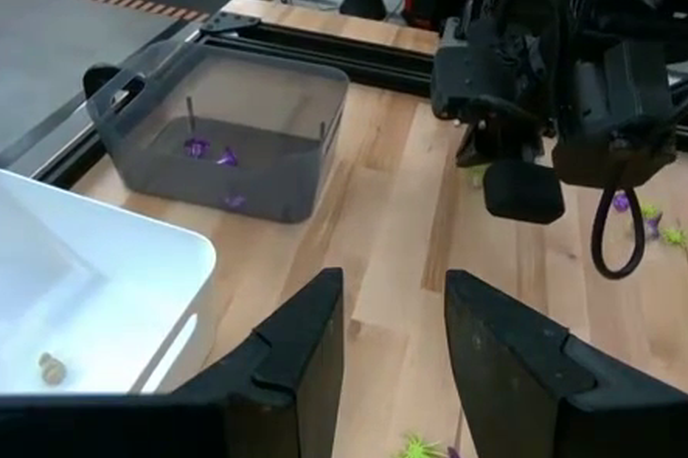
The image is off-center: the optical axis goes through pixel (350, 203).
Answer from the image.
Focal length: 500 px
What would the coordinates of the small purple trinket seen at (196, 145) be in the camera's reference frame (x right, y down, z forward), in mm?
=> (-148, -56, 484)
